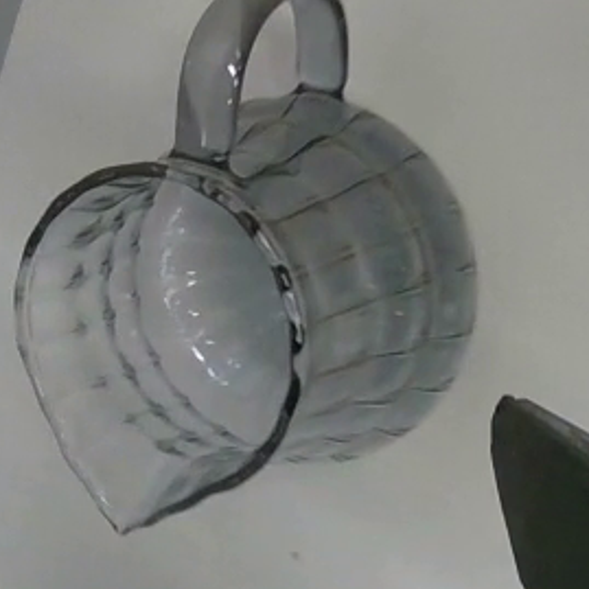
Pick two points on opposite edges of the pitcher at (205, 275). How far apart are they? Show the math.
Real size ≈ 12.0 cm
Edge pixels: (31, 378), (420, 149)
Size in the image = √((420 - 31)² + (378 - 149)²) = 451 px
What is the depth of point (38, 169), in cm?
30.8
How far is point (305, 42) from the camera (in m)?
0.236
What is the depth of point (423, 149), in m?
0.243
